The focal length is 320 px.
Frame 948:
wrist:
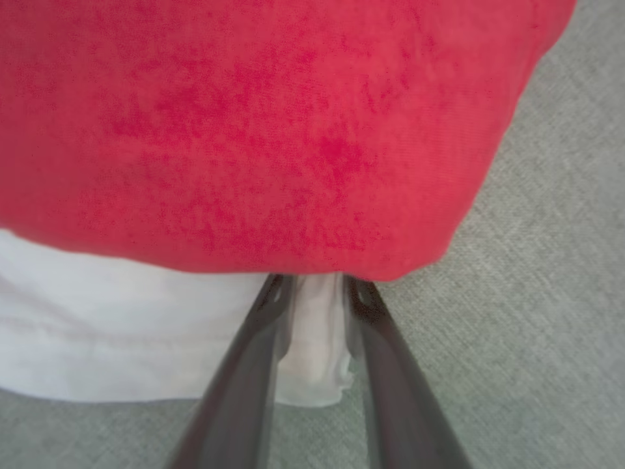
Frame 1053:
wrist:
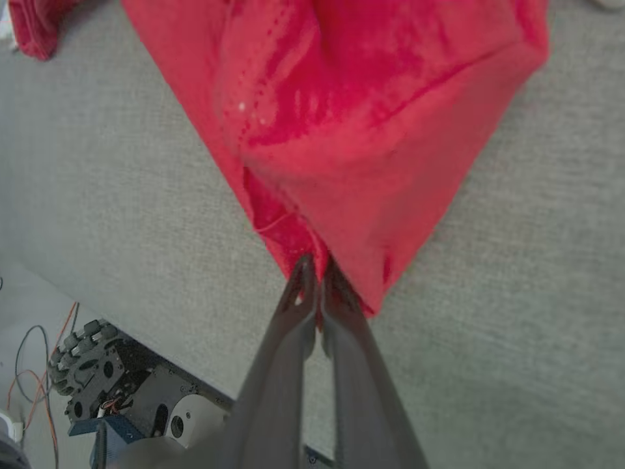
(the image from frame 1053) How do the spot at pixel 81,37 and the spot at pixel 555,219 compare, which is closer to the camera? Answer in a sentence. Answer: Of the spot at pixel 81,37 and the spot at pixel 555,219, the one in front from the camera's view is the spot at pixel 555,219.
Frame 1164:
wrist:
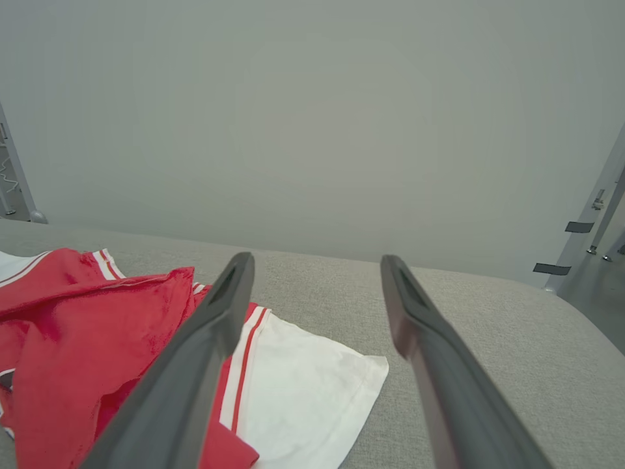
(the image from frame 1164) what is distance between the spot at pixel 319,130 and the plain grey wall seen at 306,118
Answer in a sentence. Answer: The real-world distance between the spot at pixel 319,130 and the plain grey wall seen at 306,118 is approximately 0.029 metres.
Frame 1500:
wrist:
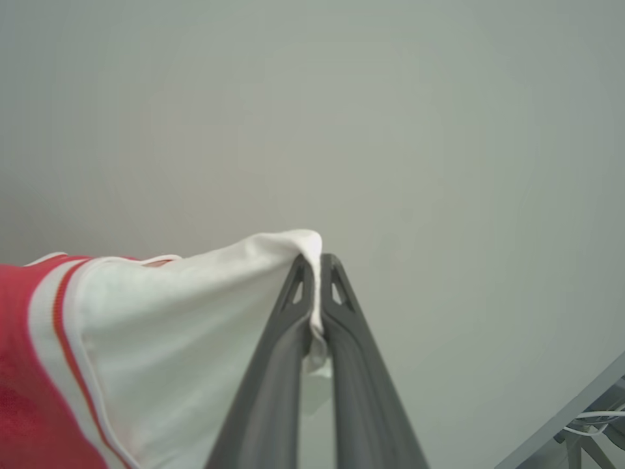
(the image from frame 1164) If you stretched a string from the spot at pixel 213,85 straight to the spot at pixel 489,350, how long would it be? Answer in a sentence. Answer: The distance from the spot at pixel 213,85 to the spot at pixel 489,350 is 0.556 metres.
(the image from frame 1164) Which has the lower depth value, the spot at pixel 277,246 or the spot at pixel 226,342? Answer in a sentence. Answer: Of the spot at pixel 277,246 and the spot at pixel 226,342, nearest the camera position is the spot at pixel 226,342.
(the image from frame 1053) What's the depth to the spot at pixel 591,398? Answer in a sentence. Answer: From the lens, the spot at pixel 591,398 is about 0.083 metres away.
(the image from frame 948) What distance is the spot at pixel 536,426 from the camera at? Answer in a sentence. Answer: Along the camera's viewing axis, the spot at pixel 536,426 is 0.101 metres out.
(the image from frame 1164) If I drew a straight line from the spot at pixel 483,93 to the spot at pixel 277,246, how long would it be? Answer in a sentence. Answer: The spot at pixel 277,246 lies at a distance from the spot at pixel 483,93 of about 0.451 metres.
